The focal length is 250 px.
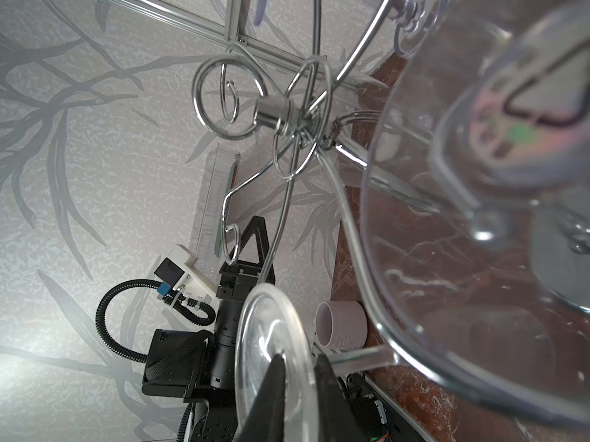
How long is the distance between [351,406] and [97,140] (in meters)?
0.783

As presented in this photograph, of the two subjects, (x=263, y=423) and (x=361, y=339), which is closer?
(x=263, y=423)

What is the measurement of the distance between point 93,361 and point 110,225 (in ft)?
1.010

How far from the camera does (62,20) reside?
58.9 cm

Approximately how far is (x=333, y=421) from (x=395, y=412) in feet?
1.586

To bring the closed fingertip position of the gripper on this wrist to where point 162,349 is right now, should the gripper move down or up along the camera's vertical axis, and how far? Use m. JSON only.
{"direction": "down", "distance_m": 0.090}

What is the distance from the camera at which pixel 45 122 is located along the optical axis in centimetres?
57.6

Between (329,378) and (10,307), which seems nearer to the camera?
(329,378)

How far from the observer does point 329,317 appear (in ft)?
1.910

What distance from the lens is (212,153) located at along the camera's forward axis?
68.9 cm

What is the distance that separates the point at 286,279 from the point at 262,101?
26.58 inches

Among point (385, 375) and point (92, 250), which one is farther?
point (92, 250)

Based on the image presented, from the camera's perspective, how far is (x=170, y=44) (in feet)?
2.169

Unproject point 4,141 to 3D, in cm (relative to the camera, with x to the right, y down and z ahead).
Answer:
(-64.0, -16.6, 55.2)

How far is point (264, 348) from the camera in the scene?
0.112 meters

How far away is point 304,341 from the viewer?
9.1cm

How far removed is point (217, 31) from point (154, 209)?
473mm

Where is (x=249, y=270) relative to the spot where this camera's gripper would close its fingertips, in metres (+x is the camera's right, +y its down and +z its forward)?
(-0.055, 0.006, 0.212)

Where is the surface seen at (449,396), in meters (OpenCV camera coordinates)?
(0.223, 0.236, 0.354)

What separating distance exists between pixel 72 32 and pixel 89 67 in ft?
0.259

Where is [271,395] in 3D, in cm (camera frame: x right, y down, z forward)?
(-0.7, 4.7, 7.1)

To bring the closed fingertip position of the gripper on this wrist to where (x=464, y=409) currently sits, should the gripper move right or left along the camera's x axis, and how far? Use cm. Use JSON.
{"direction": "right", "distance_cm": 23.0}

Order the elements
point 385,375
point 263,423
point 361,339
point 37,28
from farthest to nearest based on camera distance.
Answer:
1. point 37,28
2. point 361,339
3. point 385,375
4. point 263,423

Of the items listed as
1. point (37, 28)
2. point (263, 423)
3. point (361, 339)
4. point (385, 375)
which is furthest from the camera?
point (37, 28)

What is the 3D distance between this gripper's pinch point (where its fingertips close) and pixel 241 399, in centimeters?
4.6

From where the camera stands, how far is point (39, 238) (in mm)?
569

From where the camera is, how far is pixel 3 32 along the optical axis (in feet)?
1.822
